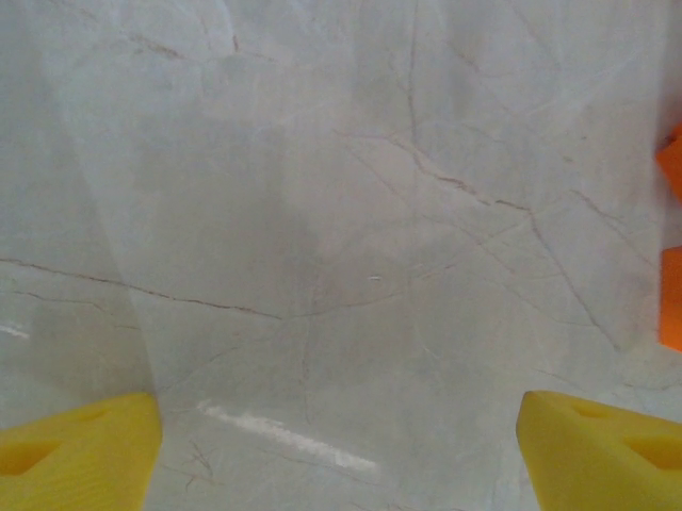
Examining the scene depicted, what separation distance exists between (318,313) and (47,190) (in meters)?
0.062

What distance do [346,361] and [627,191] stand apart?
0.094 metres

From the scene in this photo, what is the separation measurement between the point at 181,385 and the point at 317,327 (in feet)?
0.111

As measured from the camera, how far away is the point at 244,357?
0.323 ft

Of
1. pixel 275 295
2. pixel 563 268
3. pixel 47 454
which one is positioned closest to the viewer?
pixel 47 454

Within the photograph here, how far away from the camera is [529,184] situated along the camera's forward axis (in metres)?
0.110

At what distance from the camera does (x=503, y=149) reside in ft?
0.347

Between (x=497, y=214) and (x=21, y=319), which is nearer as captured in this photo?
(x=21, y=319)

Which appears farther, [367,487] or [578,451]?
[367,487]

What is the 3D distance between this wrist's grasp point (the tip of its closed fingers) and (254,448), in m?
0.027

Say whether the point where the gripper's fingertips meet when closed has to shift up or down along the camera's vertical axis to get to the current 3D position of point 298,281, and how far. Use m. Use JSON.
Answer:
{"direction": "up", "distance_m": 0.029}

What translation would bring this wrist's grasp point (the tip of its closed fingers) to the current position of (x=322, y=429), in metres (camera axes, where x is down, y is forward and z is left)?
(0.009, 0.015, 0.004)

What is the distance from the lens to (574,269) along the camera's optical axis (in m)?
0.119

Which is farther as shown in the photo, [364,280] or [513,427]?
[513,427]

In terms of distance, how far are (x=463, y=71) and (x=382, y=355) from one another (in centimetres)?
7.2

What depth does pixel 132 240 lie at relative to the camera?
0.087 m

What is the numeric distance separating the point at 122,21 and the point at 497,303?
0.109 m

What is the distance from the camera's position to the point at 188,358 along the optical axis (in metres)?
0.095

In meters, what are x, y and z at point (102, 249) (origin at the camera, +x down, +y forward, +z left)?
(-0.001, 0.086, 0.048)

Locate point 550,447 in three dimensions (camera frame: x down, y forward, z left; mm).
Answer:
(37, 80, -42)

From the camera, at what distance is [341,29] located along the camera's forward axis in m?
0.090

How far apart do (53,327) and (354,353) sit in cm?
6.7

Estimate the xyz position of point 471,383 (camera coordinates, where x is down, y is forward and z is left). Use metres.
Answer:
(0.036, 0.117, -0.038)

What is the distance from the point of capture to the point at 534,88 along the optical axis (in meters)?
0.105

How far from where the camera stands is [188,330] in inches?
3.69

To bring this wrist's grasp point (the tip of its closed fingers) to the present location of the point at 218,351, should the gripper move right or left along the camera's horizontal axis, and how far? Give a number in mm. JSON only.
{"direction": "left", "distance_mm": 28}

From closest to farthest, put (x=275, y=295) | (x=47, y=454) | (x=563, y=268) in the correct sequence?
(x=47, y=454)
(x=275, y=295)
(x=563, y=268)
